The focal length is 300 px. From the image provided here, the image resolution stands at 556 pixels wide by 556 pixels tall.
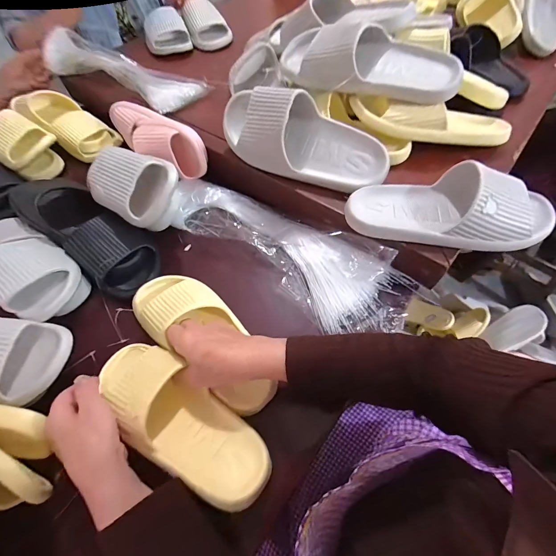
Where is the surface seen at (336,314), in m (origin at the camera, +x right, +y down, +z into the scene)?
(0.085, 0.053, 0.443)

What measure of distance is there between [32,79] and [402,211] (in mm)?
943

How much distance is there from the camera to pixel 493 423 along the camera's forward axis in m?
0.212

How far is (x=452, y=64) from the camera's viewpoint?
46.0 centimetres

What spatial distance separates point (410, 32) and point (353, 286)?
0.450 metres

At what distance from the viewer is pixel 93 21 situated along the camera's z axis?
0.838 metres

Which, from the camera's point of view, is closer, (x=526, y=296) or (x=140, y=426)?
(x=140, y=426)

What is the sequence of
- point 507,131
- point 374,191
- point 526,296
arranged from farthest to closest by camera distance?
point 526,296 > point 507,131 > point 374,191

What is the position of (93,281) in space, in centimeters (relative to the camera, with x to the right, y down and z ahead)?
(-30.2, 0.6, 49.5)

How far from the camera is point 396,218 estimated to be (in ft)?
1.412

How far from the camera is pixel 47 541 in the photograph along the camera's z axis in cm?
35.1

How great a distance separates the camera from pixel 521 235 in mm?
393

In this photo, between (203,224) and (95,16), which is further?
(95,16)

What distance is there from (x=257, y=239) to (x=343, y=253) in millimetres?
149

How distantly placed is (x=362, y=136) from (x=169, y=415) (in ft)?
1.556

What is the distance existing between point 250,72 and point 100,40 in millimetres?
567

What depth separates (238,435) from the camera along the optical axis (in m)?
0.351

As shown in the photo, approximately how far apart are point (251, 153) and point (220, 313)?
0.265 m

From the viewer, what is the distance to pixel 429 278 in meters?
0.437

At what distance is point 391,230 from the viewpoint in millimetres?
423

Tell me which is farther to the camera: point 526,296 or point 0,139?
point 526,296

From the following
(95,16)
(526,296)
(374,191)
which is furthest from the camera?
(526,296)

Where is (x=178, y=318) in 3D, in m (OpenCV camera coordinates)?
(-0.132, 0.054, 0.402)
